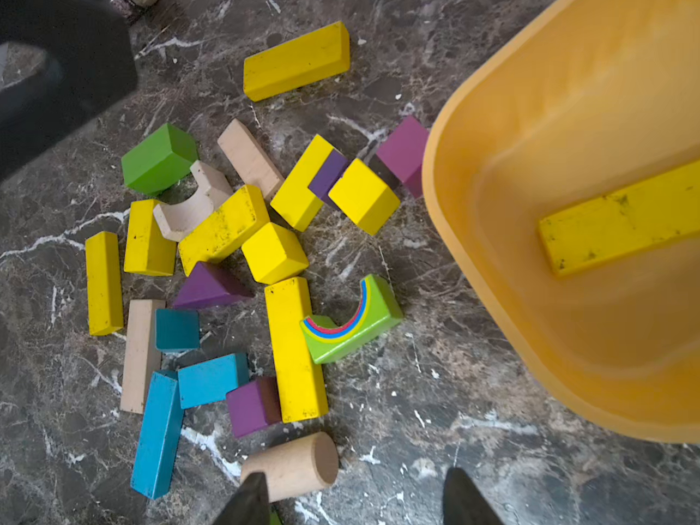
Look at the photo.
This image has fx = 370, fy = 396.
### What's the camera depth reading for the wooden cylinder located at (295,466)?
Depth: 8.7 in.

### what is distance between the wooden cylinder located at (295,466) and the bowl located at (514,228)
Around 7.4 in.

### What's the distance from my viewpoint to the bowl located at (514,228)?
The camera is 8.4 in from the bowl located at (514,228).

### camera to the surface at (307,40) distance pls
It's about 11.4 in away.

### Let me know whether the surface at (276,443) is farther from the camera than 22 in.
nope

